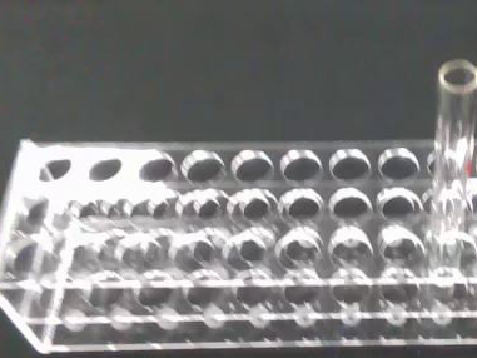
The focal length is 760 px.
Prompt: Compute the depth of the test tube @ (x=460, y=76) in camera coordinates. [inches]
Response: Roughly 11.9 inches.

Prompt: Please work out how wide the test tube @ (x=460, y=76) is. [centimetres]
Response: Around 1.6 centimetres across.

